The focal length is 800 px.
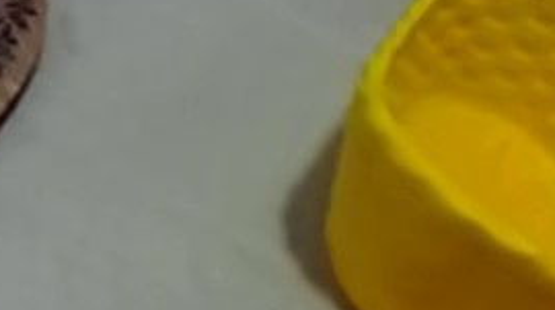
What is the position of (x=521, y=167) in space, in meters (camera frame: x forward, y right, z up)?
(0.459, 0.144, -0.007)

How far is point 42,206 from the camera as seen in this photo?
344mm

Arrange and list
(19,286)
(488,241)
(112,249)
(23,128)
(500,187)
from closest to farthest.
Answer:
(488,241), (19,286), (112,249), (23,128), (500,187)

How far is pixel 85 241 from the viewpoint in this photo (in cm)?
34.1

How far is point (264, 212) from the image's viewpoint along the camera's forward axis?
383 mm

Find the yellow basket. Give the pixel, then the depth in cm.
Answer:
[430, 261], 29.6 cm

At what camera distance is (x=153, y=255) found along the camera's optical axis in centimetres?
34.7

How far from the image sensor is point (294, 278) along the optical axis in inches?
14.29

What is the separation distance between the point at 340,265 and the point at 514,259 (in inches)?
3.94

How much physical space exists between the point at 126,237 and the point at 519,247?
0.171 metres

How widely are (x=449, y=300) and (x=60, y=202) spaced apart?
173 mm

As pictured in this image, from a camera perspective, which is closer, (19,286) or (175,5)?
(19,286)

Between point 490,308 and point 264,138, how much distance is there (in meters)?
0.161

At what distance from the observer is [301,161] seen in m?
0.411

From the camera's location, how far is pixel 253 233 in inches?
14.69

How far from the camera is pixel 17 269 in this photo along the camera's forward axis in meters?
0.320

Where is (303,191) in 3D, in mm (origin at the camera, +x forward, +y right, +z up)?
(398, 13, -18)

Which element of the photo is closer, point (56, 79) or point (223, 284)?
point (223, 284)
